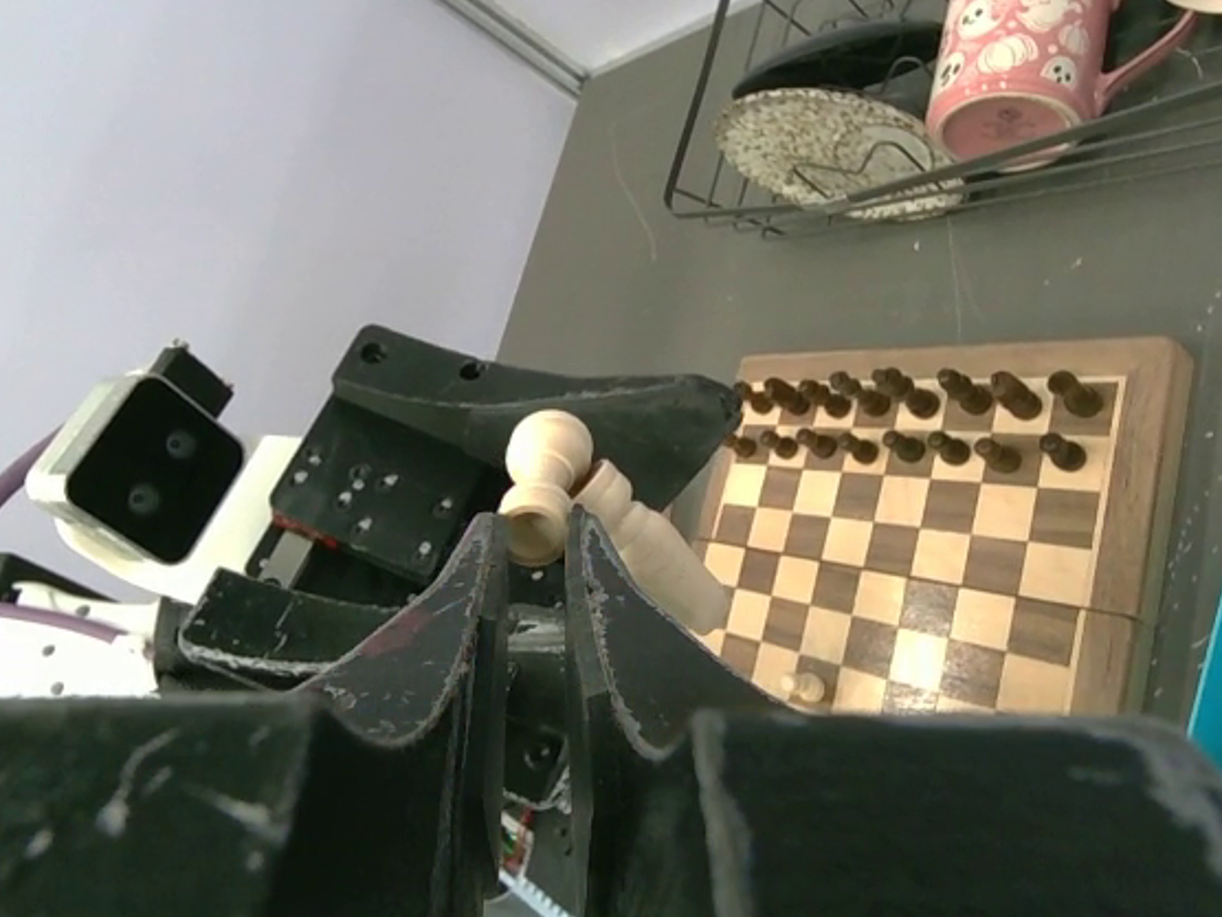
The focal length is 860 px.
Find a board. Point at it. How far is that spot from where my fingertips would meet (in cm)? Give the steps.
Where the fingertips would meet: pixel (543, 524), depth ≈ 14.9 cm
Board: pixel (928, 586), depth ≈ 48.0 cm
Forward = object depth - fingertip depth = 48.0 - 14.9 = 33.1 cm
Right of the fingertips ≈ 20.7 cm
Down from the fingertips ≈ 8.0 cm
Distance = sqrt(forward^2 + right^2 + down^2) = sqrt(33.1^2 + 20.7^2 + 8.0^2) = 39.9 cm
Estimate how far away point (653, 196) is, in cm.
86.3
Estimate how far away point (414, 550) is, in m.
0.232
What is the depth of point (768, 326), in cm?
67.9
